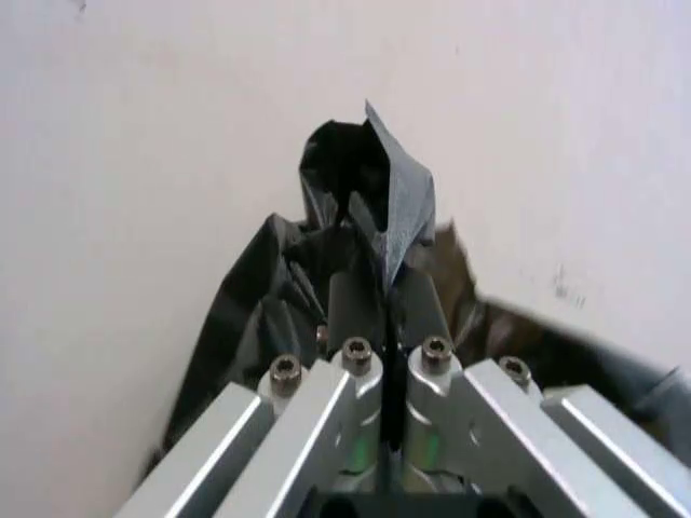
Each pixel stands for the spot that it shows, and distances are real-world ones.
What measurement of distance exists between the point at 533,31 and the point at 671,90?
236 millimetres

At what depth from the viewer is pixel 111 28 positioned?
336 mm

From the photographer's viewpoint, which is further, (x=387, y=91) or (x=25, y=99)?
(x=387, y=91)

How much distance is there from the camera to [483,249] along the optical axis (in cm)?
60.1

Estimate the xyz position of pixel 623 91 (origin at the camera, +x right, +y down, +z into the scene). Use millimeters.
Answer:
(518, -238, 645)

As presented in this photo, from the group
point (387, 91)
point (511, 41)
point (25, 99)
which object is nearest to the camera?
point (25, 99)

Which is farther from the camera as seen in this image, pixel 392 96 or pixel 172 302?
pixel 392 96

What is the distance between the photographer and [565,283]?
72.0 centimetres

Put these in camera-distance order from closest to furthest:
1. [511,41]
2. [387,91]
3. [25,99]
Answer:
1. [25,99]
2. [387,91]
3. [511,41]

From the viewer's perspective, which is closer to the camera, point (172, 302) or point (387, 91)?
point (172, 302)

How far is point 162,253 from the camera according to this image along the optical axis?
37.4 cm

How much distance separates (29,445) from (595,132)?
97.5 centimetres

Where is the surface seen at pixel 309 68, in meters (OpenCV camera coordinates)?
(-0.044, -0.180, 0.433)

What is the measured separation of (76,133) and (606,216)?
87.6 centimetres

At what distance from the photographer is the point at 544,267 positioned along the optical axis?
26.91 inches

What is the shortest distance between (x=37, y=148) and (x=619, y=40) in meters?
0.94

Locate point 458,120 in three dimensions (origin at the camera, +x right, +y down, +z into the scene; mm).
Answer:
(180, -168, 551)

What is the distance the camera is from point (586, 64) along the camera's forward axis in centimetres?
69.5

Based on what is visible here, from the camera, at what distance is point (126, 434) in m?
0.37

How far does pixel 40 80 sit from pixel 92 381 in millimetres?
220

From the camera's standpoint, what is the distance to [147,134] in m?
0.36

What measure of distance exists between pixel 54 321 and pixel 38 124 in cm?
13.9

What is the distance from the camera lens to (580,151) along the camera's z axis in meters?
0.71
